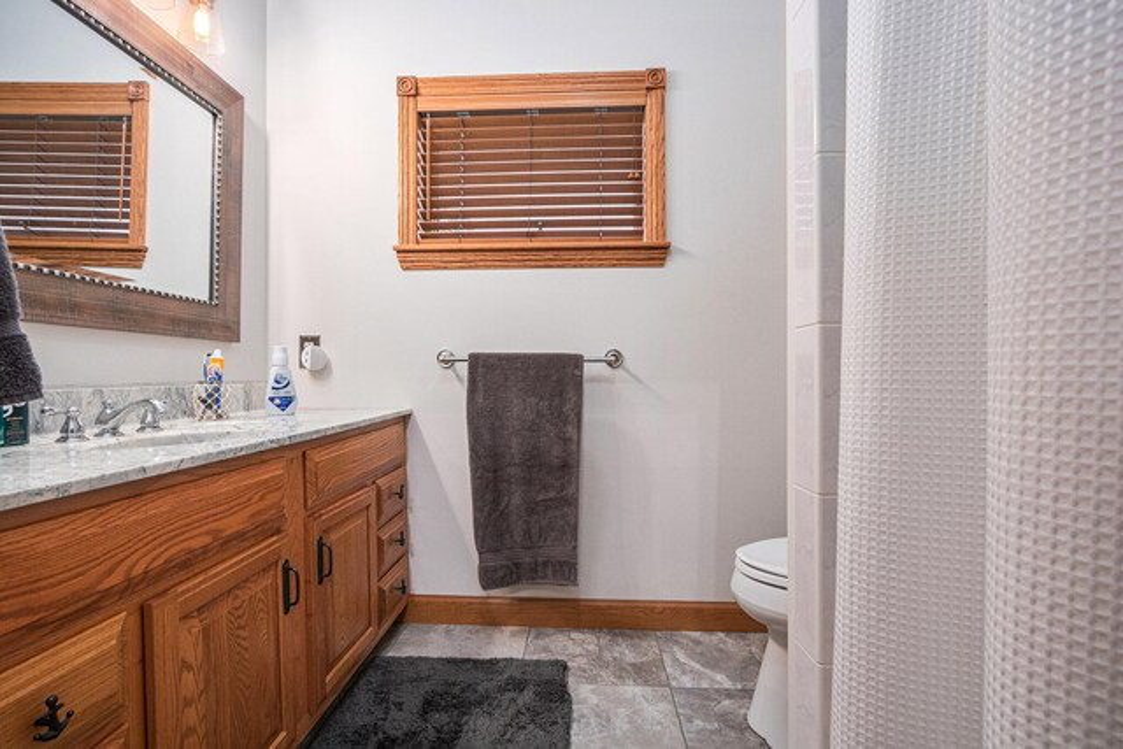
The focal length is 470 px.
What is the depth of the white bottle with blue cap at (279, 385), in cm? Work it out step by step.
Edge pixels: (281, 345), (281, 415)
Real size: about 22.4 cm
Size in pixels = 415 - 345 = 70 px
Distance from the camera = focal length * real size / size in pixels = 470 * 22.4 / 70 = 150.4 cm
